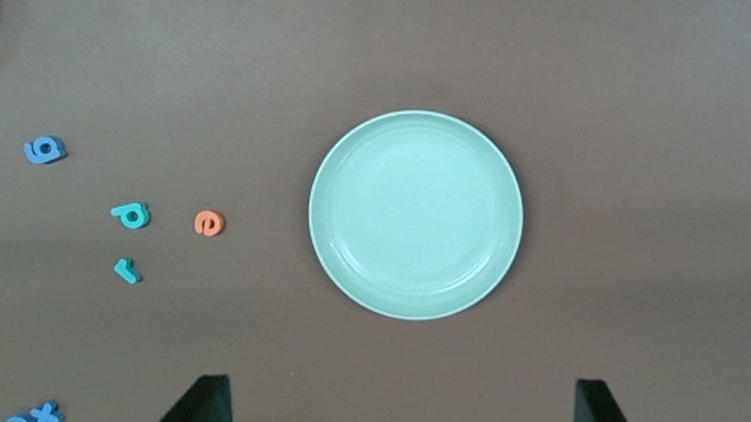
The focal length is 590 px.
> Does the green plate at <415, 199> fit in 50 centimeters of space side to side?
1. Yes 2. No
1
